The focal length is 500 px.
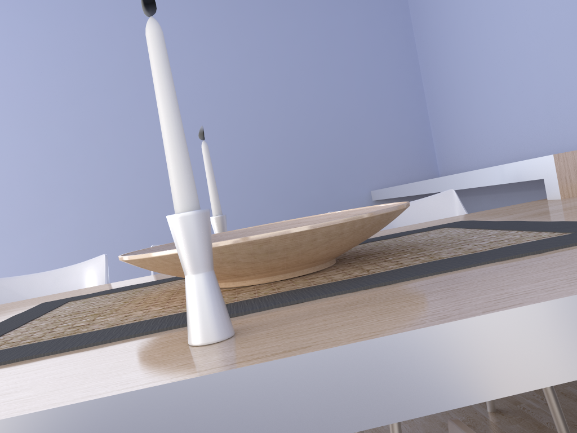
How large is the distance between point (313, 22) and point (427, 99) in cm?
87

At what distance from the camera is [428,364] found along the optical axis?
1.26ft

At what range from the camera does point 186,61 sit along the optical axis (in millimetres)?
3034

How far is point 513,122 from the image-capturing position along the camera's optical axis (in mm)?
2291

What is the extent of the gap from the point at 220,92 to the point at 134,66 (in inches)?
21.0

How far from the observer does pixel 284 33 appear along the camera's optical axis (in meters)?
3.10

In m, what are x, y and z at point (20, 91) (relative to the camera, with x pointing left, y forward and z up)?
(1.58, 2.93, 0.74)

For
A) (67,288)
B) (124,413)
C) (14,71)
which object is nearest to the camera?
(124,413)

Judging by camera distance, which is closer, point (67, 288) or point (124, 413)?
point (124, 413)

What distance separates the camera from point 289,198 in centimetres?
310

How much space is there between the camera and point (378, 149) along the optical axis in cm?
316

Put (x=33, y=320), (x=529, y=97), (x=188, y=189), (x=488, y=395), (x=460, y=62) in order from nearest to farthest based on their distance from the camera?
(x=488, y=395), (x=188, y=189), (x=33, y=320), (x=529, y=97), (x=460, y=62)

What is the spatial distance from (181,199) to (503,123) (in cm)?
225

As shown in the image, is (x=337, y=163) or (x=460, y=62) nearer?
(x=460, y=62)

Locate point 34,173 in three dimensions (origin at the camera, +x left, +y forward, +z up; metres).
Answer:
(1.49, 2.94, 0.25)

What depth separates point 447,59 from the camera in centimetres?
281

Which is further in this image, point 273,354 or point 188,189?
point 188,189

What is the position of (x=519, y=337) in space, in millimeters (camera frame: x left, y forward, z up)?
(-182, 393, -95)

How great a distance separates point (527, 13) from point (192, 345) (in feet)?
7.01

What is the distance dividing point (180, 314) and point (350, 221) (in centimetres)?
25

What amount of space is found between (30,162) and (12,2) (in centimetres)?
94

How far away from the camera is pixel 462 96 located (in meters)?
2.71

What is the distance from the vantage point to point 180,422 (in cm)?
37
